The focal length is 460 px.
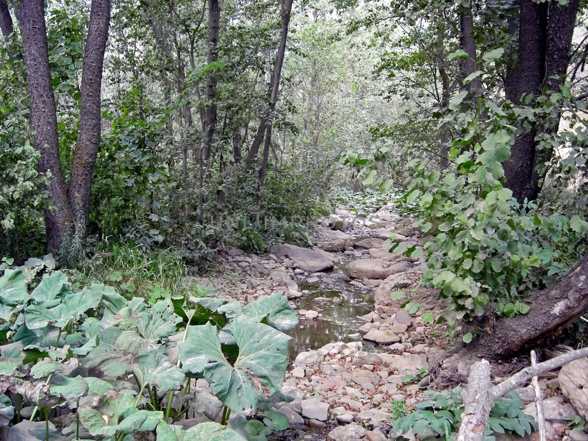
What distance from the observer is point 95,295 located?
9.30 ft

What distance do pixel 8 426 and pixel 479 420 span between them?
2082mm

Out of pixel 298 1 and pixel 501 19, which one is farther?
pixel 298 1

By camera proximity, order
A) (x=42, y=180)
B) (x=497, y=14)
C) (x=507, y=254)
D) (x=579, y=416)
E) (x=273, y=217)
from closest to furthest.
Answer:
(x=579, y=416) → (x=507, y=254) → (x=42, y=180) → (x=497, y=14) → (x=273, y=217)

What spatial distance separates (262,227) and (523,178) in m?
5.05

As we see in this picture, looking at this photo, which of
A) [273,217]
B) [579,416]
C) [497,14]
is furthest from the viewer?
[273,217]

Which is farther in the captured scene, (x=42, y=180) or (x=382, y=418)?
(x=42, y=180)

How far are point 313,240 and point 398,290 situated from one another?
15.2 ft

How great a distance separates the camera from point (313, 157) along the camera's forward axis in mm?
11734

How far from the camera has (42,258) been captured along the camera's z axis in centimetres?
505

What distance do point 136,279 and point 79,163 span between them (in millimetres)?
1507

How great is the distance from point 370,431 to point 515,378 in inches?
41.4

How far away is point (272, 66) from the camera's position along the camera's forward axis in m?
11.8

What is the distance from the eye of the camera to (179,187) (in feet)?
21.8

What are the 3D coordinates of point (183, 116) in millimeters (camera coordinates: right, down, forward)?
(-2111, -1985, 8734)

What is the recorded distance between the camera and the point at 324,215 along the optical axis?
12.7m

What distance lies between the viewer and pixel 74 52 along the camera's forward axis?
5.63 m

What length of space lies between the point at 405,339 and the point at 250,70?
651 cm

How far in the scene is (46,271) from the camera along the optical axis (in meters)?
4.77

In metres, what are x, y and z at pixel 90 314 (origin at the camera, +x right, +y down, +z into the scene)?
(-1.70, 0.79, 3.83)

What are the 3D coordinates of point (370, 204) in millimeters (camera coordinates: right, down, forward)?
(2821, -586, 16797)

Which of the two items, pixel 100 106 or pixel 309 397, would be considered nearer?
pixel 309 397

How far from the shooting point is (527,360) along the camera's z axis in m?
3.27
